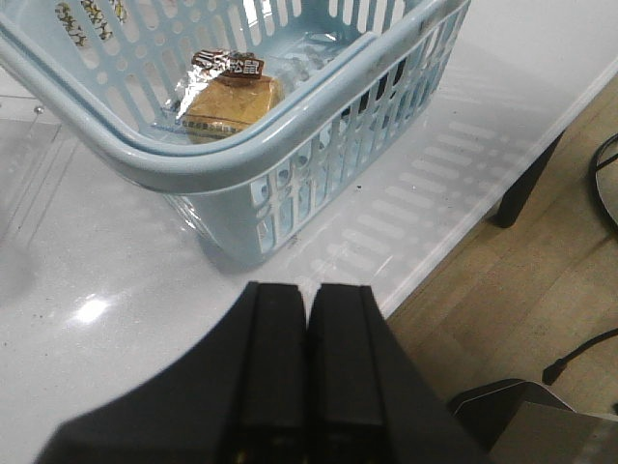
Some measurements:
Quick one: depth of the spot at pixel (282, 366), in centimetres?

Approx. 8.4 cm

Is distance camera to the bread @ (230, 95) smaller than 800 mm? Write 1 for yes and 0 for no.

1

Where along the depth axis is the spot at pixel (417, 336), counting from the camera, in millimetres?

Approx. 1124 mm

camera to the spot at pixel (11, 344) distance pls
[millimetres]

Approx. 359 mm

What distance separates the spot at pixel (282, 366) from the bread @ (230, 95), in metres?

Approx. 0.358 m

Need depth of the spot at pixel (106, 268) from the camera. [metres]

Approx. 0.389 m

